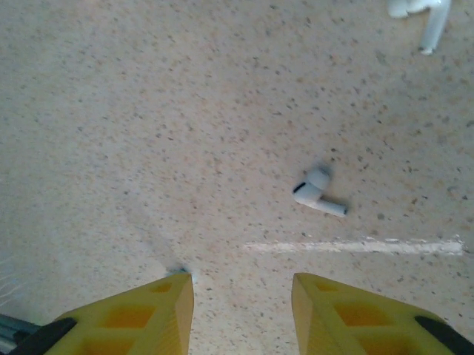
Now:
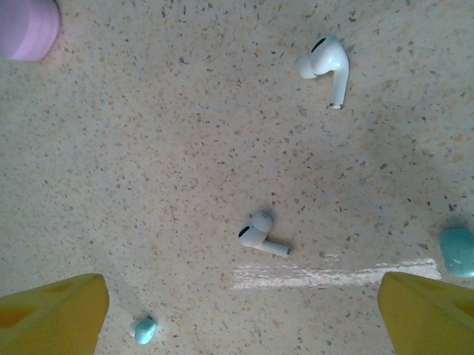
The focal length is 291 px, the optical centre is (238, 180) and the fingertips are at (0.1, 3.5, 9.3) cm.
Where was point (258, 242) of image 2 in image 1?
[312, 199]
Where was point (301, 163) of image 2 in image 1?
[371, 117]
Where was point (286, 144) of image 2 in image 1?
[356, 95]
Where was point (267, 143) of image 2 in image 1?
[334, 93]
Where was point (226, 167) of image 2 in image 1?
[282, 119]
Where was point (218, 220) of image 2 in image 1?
[268, 175]
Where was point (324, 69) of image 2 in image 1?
[421, 5]
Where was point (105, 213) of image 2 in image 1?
[142, 163]
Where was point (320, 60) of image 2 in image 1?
out of view
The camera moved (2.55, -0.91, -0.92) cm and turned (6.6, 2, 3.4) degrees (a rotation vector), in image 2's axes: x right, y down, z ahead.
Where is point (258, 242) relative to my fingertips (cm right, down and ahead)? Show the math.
Same point in image 1: (312, 199)
Lens distortion: small
With the camera's turn undone = (312, 199) rotated by (-6.6, -2, -3.4) degrees = (304, 229)
Shift in x = 304 − 258 = 46 px
Pixels from centre = 304 − 238 = 66 px
Depth = (focal length × move right − pixels from centre × move ahead) ÷ shift = (291 × 2.55 − 66 × (-0.92)) ÷ 46 = (742.05 − (-60.72)) ÷ 46 = 802.77 ÷ 46 = 17.5 cm
Right of the camera = (x − centre x) × depth ÷ focal length = (258 − 238) × 17.5 ÷ 291 = 1.2 cm
Down from the camera = (y − centre y) × depth ÷ focal length = (242 − 180) × 17.5 ÷ 291 = 3.7 cm
Offset = (right, down, depth) − fingertips = (1.2, 3.7, 17.5) − (0.1, 3.5, 9.3) = (1.1, 0.2, 8.2) cm
If I closed now, would that point be between the fingertips? no
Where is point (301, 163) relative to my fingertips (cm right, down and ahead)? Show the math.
Same point in image 1: (371, 117)
Lens distortion: small
With the camera's turn undone = (371, 117) rotated by (-6.6, -2, -3.4) degrees = (354, 145)
Shift in x = 354 − 301 = 53 px
Pixels from centre = 354 − 238 = 116 px
Depth = (focal length × move right − pixels from centre × move ahead) ÷ shift = (291 × 2.55 − 116 × (-0.92)) ÷ 53 = (742.05 − (-106.72)) ÷ 53 = 848.77 ÷ 53 = 16.0 cm
Right of the camera = (x − centre x) × depth ÷ focal length = (301 − 238) × 16.0 ÷ 291 = 3.5 cm
Down from the camera = (y − centre y) × depth ÷ focal length = (163 − 180) × 16.0 ÷ 291 = -0.9 cm
Offset = (right, down, depth) − fingertips = (3.5, -0.9, 16.0) − (0.1, 3.5, 9.3) = (3.4, -4.4, 6.7) cm
If I closed now, would that point be between the fingertips? no
